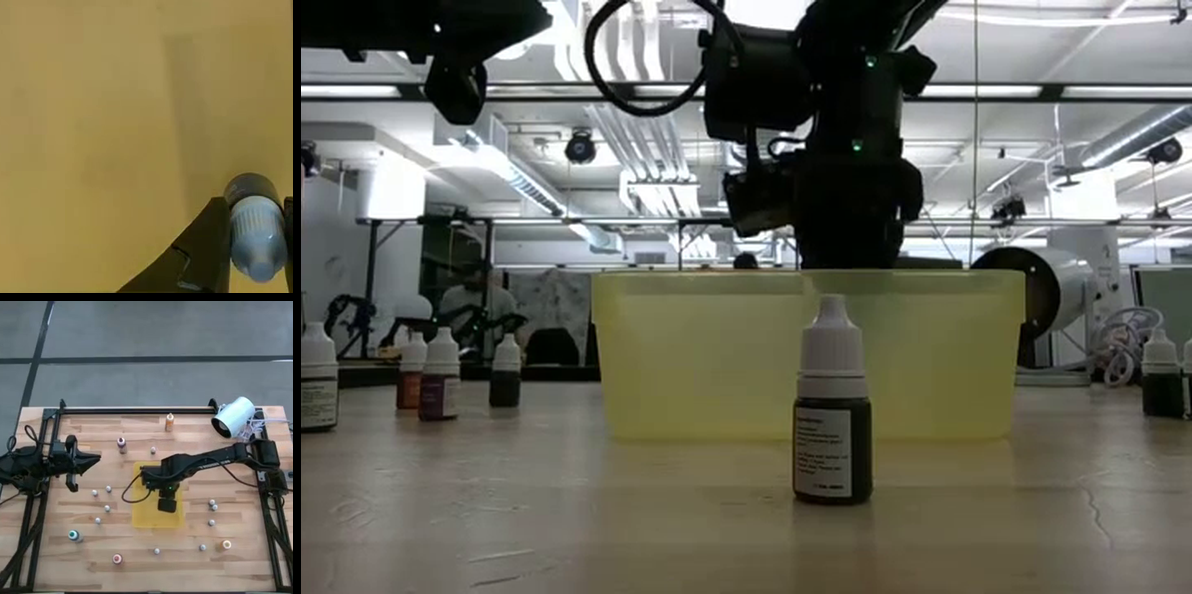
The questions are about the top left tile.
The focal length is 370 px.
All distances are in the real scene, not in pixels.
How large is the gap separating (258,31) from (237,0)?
0.012m

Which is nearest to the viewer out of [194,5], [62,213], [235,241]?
[235,241]

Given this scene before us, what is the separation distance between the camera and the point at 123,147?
138mm

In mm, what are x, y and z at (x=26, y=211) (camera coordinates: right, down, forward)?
(-44, 25, 154)

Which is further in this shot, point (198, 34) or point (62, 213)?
point (62, 213)

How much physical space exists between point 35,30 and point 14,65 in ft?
0.049

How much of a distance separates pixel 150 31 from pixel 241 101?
3.8 centimetres

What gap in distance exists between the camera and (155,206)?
14.0cm

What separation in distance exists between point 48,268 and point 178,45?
101 mm

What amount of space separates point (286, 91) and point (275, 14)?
0.99 inches

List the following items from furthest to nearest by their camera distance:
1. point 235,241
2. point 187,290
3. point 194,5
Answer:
point 194,5
point 235,241
point 187,290

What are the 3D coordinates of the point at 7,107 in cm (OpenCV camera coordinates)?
(-4.8, -1.4, 14.6)

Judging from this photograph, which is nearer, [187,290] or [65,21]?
[187,290]

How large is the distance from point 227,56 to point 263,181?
4.3 centimetres

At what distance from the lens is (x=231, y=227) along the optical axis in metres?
0.093

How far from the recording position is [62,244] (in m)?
0.153

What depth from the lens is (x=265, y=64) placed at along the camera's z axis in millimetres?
118

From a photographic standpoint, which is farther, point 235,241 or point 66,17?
point 66,17

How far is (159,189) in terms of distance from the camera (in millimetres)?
138

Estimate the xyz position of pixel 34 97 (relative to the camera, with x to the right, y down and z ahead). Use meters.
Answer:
(-0.038, -0.017, 0.143)

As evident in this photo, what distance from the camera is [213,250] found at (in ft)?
0.233

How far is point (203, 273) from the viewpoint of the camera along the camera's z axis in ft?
0.205

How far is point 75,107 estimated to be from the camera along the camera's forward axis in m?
0.139
